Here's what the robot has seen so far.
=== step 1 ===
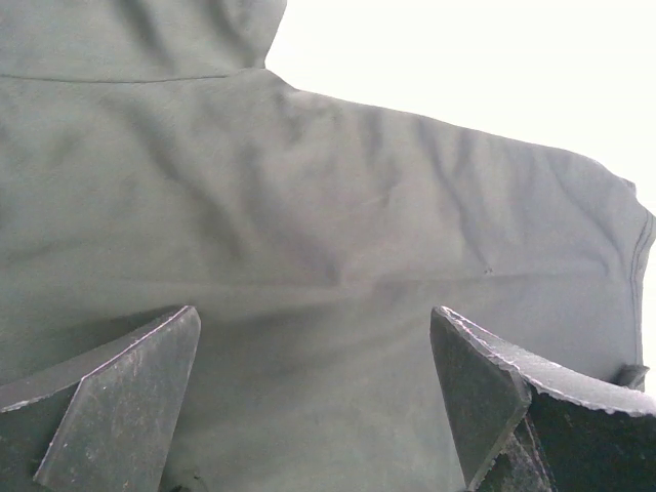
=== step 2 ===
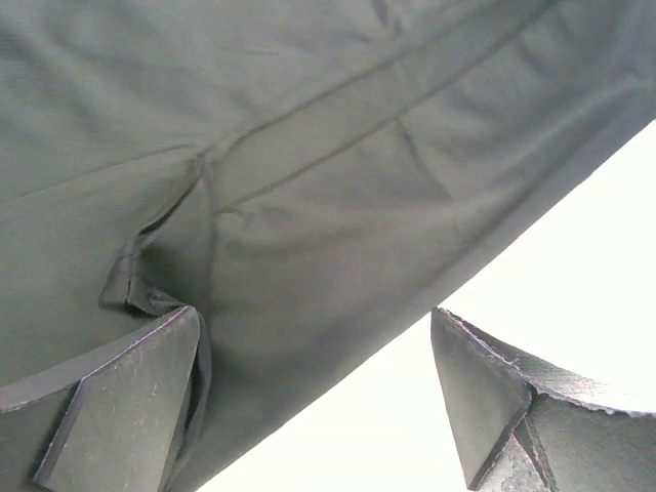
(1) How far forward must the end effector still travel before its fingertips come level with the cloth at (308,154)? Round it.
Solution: 9 centimetres ahead.
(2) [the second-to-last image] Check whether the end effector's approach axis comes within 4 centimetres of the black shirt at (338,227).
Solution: Yes.
